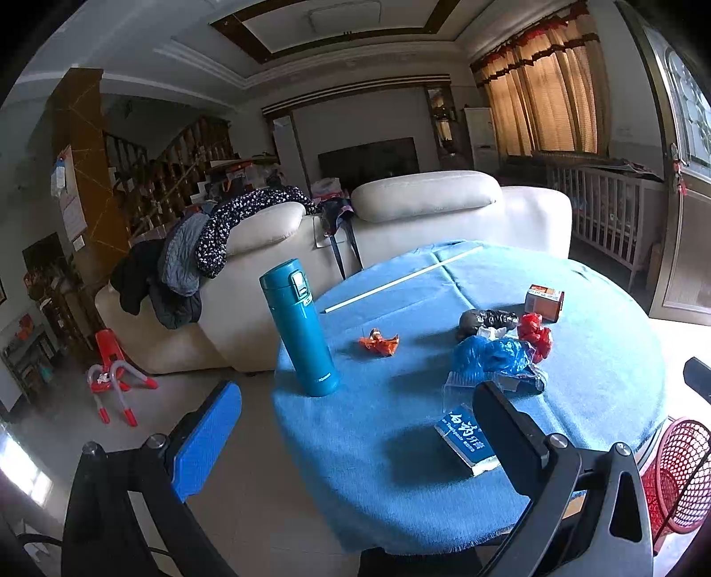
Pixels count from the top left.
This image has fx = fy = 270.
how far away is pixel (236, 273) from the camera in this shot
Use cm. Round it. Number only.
98

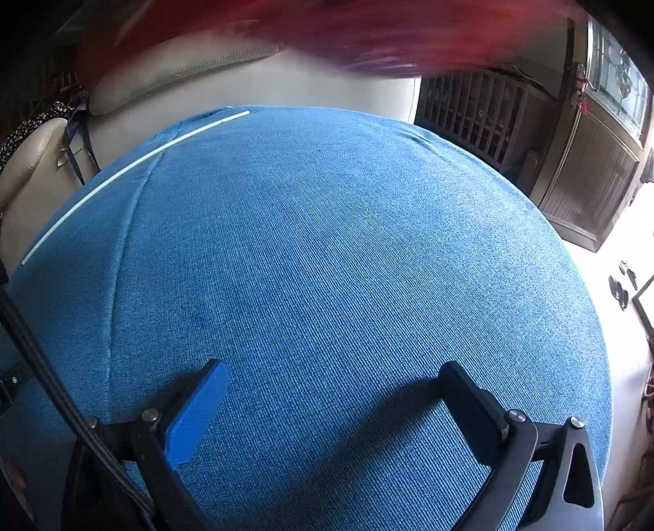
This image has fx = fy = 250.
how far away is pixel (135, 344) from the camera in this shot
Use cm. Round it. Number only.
12

